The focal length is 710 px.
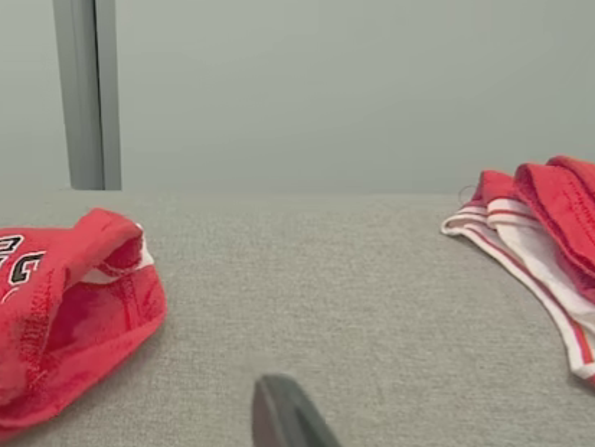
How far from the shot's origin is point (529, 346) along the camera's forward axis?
0.299 metres

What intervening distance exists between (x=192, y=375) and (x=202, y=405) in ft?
0.061

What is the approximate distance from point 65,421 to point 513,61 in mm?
616

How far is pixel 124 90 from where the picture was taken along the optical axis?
28.38 inches

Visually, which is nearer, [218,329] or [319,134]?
[218,329]

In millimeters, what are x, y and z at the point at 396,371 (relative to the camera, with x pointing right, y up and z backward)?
(35, -54, -272)

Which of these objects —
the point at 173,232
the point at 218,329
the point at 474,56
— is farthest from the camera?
the point at 474,56

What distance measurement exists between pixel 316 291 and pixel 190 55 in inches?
17.64

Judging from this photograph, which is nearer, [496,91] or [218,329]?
[218,329]

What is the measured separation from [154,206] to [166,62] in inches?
13.23

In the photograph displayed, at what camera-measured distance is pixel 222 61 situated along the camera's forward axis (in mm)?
717

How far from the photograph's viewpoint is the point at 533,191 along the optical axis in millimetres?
382

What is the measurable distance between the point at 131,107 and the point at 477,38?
32.1cm

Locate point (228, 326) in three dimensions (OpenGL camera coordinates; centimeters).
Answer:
(-2.7, -4.1, -28.8)

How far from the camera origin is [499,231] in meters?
0.382

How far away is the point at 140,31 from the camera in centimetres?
69.8

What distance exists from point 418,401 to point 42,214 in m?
0.237

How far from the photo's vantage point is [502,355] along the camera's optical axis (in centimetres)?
29.1

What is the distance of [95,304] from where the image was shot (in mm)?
258

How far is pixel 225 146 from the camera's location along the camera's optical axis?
0.753 metres

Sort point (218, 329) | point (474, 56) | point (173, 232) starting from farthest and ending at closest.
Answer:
point (474, 56)
point (173, 232)
point (218, 329)

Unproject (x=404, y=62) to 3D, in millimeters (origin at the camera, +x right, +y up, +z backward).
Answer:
(90, 145, -732)
